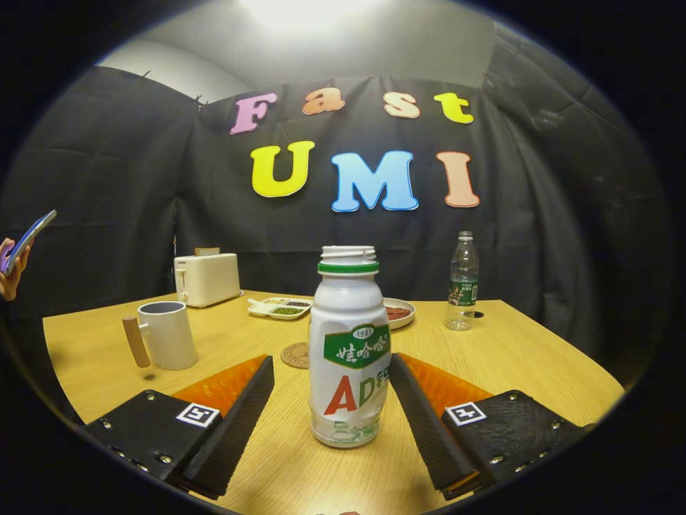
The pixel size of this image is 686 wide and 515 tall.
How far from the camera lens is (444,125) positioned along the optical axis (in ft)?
2.89

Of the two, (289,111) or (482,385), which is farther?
(289,111)

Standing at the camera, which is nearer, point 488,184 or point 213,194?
point 488,184

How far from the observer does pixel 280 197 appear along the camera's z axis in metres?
1.07

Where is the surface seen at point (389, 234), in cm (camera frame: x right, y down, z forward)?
(19.7, -11.3, 96.8)

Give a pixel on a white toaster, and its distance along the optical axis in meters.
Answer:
(207,279), 0.663 meters

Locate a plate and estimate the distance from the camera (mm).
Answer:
(399, 312), 554 mm

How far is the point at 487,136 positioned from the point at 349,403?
4.158 ft

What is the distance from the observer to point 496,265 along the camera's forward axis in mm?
862

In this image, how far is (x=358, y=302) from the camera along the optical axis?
0.14m

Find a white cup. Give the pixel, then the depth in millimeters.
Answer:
[166, 334], 255 millimeters

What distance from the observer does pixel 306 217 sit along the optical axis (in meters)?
1.04

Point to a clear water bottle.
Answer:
[464, 282]

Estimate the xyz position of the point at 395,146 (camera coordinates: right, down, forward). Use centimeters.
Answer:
(24.2, -58.3, 94.0)

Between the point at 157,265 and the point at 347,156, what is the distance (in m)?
1.27

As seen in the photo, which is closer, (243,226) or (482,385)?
(482,385)

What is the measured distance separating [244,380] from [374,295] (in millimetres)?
98

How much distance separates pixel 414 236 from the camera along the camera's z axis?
946 millimetres

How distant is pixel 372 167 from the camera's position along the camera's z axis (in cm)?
96.9

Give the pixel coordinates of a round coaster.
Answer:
[296, 355]

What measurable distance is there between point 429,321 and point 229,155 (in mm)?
1372

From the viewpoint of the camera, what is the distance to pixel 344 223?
100.9 cm

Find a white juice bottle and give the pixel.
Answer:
(349, 350)
